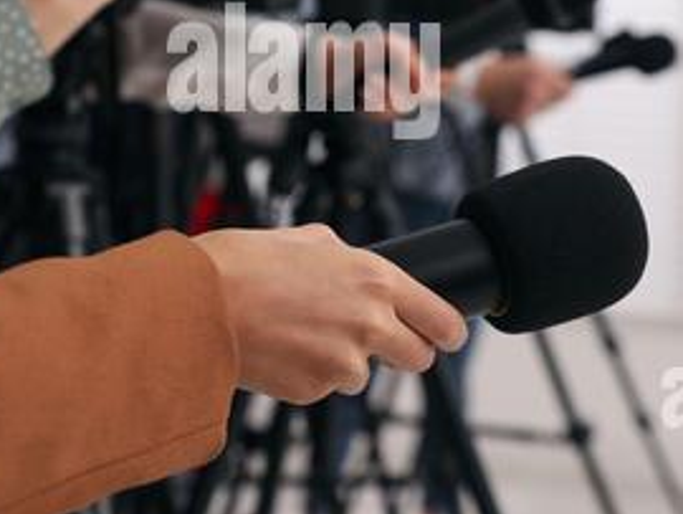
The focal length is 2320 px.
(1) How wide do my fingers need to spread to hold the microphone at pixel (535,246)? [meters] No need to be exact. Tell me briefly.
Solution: Something like 0.1 m.
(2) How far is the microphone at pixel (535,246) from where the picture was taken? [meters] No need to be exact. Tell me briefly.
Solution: Around 1.4 m.
